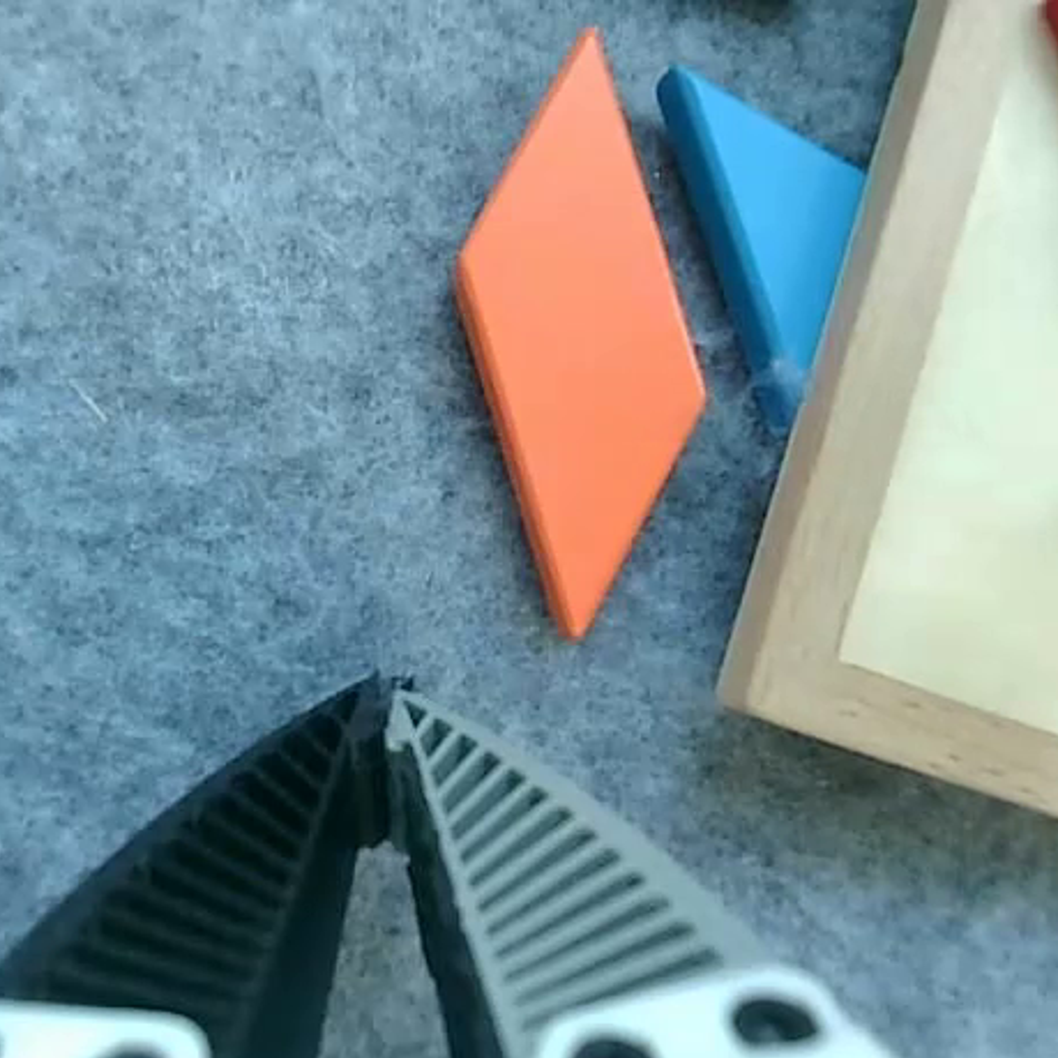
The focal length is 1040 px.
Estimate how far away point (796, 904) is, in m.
0.14
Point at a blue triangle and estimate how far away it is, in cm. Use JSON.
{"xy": [768, 220], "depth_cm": 13.0}
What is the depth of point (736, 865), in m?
0.14
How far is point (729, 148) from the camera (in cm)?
12.9
